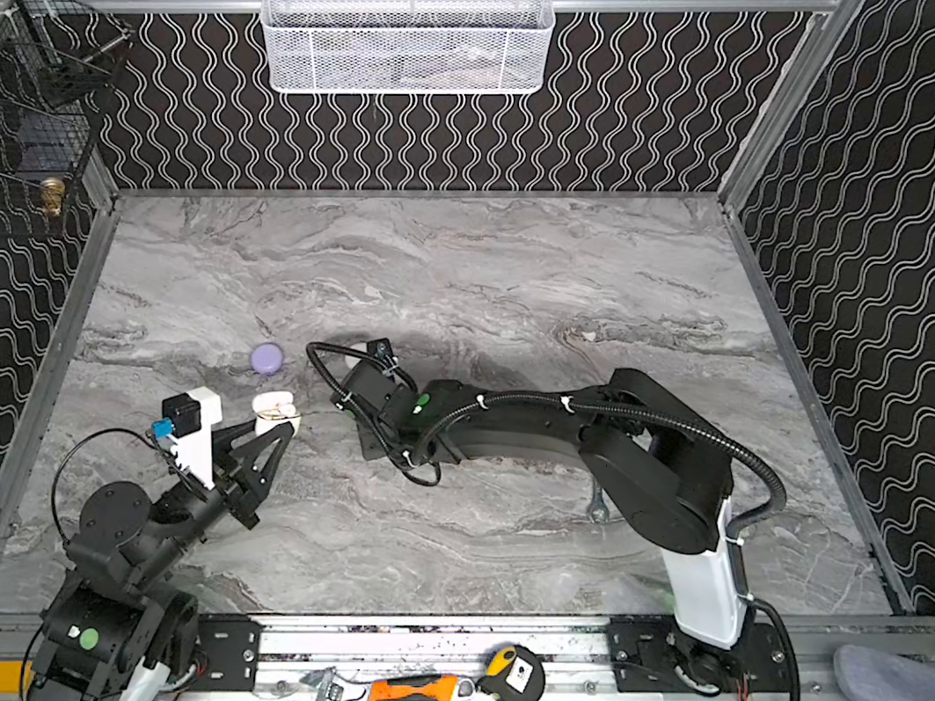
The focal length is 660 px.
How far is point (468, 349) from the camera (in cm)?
102.2
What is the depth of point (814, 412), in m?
1.007
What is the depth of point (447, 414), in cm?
66.1
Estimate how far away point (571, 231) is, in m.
1.173
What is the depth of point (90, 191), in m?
1.229
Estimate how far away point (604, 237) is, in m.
1.171
